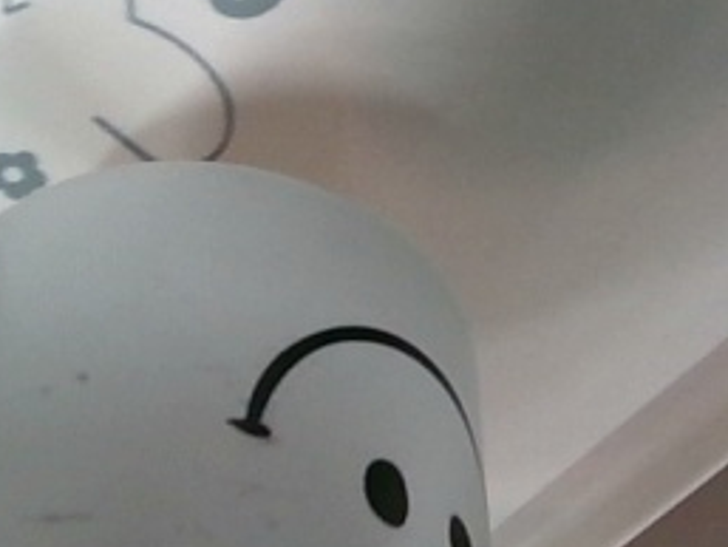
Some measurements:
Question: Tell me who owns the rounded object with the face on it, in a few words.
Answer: Can't tell from the photo.

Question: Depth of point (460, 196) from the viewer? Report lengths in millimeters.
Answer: 213

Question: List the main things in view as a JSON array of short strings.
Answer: ["pale grey rounded object with an upside-down smiley face", "white surface with grey line drawings", "pale strip at the lower right", "brown area in the bottom right corner"]

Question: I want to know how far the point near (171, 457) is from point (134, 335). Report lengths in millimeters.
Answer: 18

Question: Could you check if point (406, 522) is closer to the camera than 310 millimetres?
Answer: Yes

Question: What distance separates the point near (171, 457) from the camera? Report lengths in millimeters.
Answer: 127

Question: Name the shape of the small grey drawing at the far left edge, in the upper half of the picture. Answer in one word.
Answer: Flower

